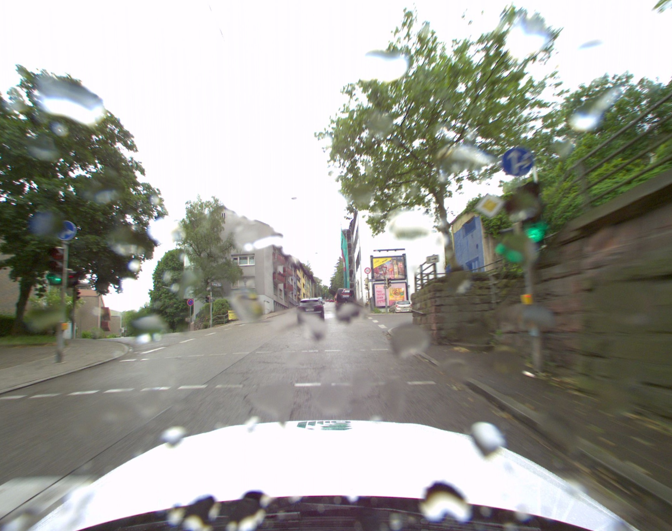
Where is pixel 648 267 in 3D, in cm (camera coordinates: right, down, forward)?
(356, 4, 398)

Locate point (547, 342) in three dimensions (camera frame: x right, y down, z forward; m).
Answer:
(3.82, 1.41, 6.09)

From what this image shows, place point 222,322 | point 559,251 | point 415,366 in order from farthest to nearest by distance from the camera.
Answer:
1. point 222,322
2. point 415,366
3. point 559,251

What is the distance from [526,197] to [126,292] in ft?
72.4

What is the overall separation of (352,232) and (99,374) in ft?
143

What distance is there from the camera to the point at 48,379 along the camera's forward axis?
23.4 ft

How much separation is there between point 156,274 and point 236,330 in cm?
4961

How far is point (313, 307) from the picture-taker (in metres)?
20.2

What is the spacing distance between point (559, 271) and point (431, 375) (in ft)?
9.16

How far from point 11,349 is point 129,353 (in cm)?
453

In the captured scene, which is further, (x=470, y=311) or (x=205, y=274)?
(x=205, y=274)

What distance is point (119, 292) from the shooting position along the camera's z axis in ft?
63.5

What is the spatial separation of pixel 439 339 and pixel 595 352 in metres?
5.63

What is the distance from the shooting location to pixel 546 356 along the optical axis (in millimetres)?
6122

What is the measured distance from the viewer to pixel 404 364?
7.34 m

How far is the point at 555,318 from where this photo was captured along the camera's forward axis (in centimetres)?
590

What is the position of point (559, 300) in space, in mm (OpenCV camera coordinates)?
(3789, 612, 5797)

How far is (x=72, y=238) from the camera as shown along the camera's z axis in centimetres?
986

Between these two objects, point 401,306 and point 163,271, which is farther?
point 163,271

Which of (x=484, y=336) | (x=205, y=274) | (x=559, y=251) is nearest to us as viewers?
(x=559, y=251)

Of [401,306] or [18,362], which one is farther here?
[401,306]

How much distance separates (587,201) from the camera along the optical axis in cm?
540

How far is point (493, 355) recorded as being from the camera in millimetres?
7392
